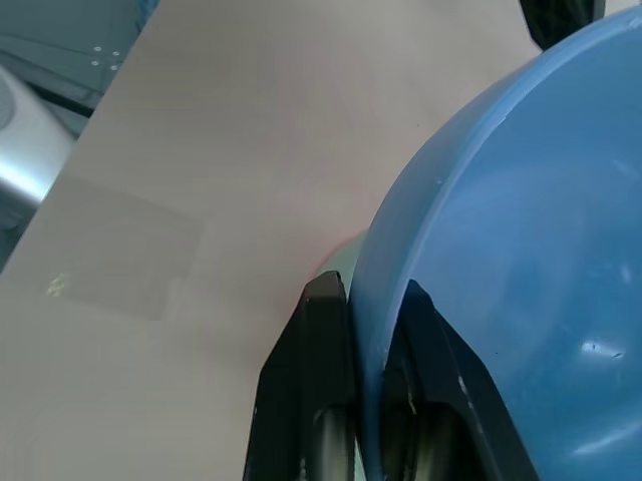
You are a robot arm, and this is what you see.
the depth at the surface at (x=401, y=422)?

5.9 cm

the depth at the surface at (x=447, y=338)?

6.5 cm

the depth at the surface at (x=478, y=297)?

13.0 cm

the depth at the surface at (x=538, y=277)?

13.5 cm

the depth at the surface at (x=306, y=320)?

7.0 cm

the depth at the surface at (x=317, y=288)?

8.1 cm

